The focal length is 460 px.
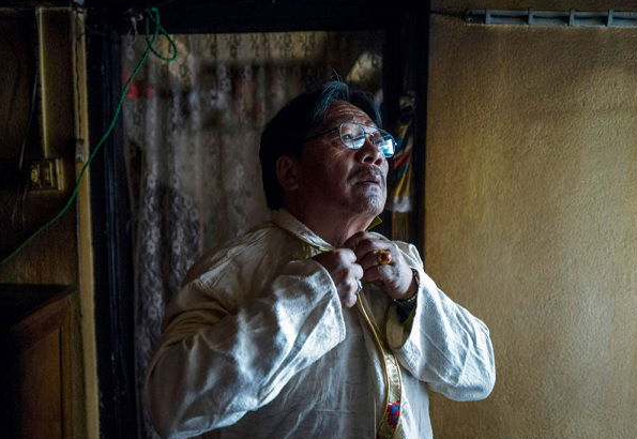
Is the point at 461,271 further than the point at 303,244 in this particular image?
Yes

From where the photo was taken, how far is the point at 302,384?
0.98 m

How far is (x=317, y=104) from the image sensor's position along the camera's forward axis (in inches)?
44.2

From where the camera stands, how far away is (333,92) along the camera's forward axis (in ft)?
3.78

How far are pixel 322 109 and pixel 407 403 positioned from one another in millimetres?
705

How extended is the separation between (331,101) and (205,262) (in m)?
0.50

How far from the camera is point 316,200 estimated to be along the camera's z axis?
1.09 metres

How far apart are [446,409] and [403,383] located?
78 centimetres

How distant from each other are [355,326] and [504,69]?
113 cm

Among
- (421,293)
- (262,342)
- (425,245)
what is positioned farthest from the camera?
(425,245)

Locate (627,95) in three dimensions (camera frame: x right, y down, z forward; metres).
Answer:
(1.08, -0.43, 1.66)

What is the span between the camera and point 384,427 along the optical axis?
98 centimetres

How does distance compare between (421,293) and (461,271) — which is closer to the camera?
(421,293)

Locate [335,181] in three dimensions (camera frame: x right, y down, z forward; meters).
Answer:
(0.04, -0.09, 1.06)

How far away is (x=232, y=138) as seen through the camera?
1.90 metres

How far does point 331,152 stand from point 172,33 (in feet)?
3.50

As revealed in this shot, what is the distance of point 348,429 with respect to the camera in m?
0.99

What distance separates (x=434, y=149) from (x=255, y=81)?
2.52 ft

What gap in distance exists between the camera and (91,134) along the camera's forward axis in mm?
1735

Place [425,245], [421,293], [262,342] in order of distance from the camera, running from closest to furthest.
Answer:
[262,342]
[421,293]
[425,245]

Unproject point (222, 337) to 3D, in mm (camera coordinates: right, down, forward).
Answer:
(-173, 212, 821)

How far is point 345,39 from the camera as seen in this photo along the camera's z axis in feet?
5.99

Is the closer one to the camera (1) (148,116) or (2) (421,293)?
(2) (421,293)
